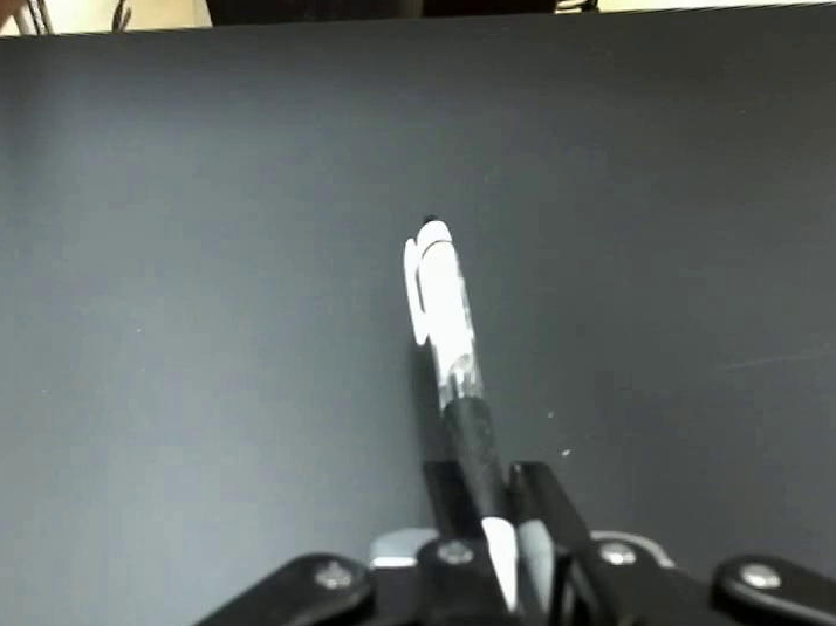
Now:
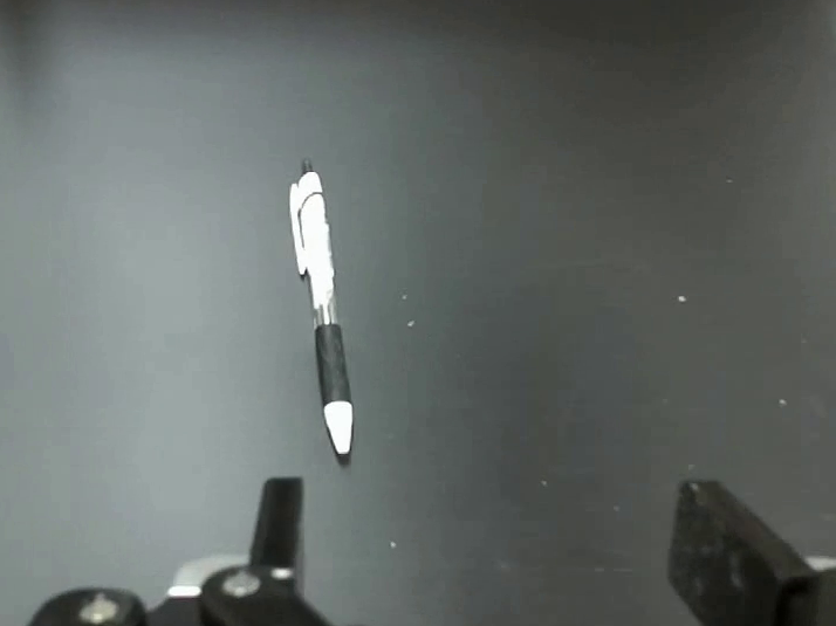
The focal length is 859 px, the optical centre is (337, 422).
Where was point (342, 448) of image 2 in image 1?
hidden
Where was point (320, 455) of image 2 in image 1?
hidden
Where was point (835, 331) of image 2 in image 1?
out of view
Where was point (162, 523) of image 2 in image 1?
out of view
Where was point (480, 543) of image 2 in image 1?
out of view
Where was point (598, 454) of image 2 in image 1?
out of view
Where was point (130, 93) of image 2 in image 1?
[154, 172]
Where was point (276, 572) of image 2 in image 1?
on the gripper
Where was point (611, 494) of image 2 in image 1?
out of view
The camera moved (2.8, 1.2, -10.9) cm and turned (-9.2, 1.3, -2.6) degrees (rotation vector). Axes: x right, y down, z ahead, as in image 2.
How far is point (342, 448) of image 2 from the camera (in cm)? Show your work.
In image 1: hidden, so can't triangulate
Estimated depth ~ 33.2 cm
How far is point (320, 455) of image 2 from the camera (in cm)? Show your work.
In image 1: hidden, so can't triangulate
Estimated depth ~ 33.0 cm
